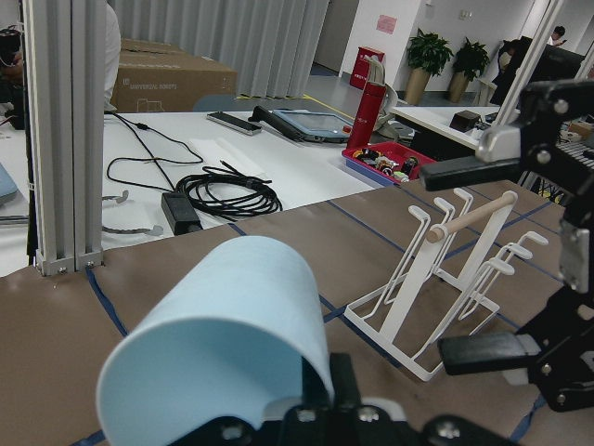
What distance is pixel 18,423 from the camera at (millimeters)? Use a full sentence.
The distance between the lens and pixel 18,423 is 351 millimeters.
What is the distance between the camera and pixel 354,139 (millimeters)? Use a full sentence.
In camera coordinates, pixel 354,139 has a depth of 1357 millimeters.
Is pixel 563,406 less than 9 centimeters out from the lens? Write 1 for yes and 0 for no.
0
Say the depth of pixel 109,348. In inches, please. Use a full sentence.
The distance between the lens and pixel 109,348 is 17 inches.
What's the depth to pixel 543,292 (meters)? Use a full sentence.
Looking through the camera, pixel 543,292 is about 0.76 meters away.
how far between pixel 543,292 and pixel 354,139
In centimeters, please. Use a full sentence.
The actual distance between pixel 543,292 and pixel 354,139 is close to 76 centimeters.
